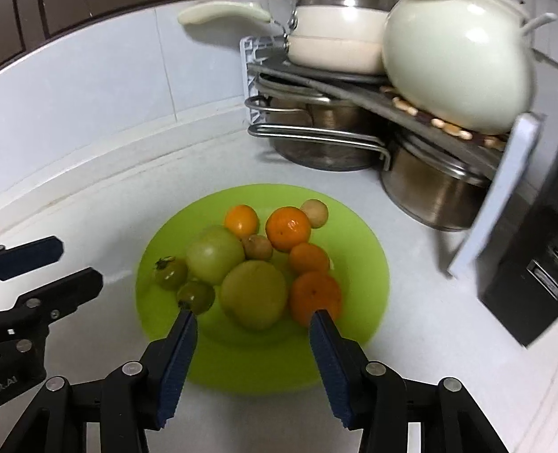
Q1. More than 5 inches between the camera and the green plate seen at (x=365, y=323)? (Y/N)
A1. Y.

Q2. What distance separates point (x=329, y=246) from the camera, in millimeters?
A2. 259

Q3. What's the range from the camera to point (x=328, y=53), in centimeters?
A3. 27.0

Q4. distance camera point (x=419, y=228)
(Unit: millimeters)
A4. 288

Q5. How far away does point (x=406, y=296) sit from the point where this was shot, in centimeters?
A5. 22.5

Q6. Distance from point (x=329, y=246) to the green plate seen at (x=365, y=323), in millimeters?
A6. 90

